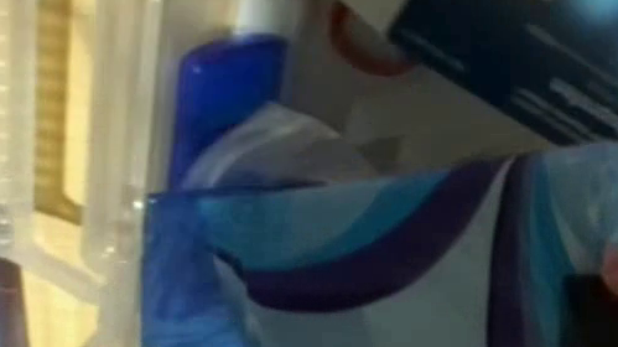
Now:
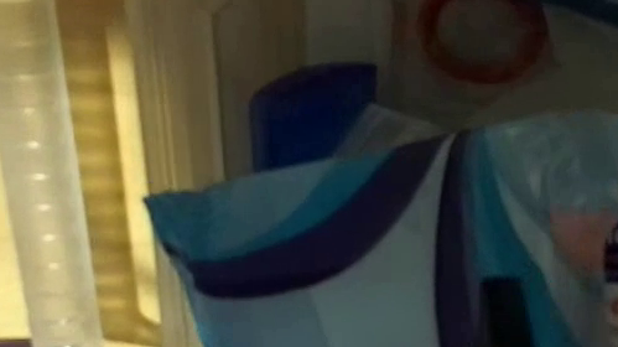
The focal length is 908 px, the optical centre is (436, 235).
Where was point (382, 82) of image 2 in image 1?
[291, 56]
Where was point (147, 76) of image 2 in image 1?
[104, 32]
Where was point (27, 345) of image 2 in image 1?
out of view
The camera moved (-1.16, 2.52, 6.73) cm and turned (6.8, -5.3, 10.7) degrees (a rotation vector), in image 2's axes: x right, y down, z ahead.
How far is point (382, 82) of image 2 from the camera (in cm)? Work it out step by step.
In image 1: (291, 56)
Lens distortion: small
Corrected for the turn = (291, 56) rotated by (-6.8, 5.3, -10.7) degrees = (357, 188)
Disparity in y = 188 - 82 = 106 px
Pixels from centre = 188 - 235 = -47 px
Depth = (focal length * move down - pixels from centre * move ahead) / disparity = (908 * 2.52 - (-47) * 6.73) / 106 = (2288.16 - (-316.31)) / 106 = 2604.47 / 106 = 24.6 cm
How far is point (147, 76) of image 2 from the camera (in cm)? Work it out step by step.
In image 1: (104, 32)
Lens distortion: small
Corrected for the turn = (104, 32) rotated by (-6.8, 5.3, -10.7) degrees = (180, 201)
Disparity in y = 201 - 76 = 125 px
Pixels from centre = 201 - 235 = -34 px
Depth = (focal length * move down - pixels from centre * move ahead) / disparity = (908 * 2.52 - (-34) * 6.73) / 125 = (2288.16 - (-228.82)) / 125 = 2516.98 / 125 = 20.1 cm
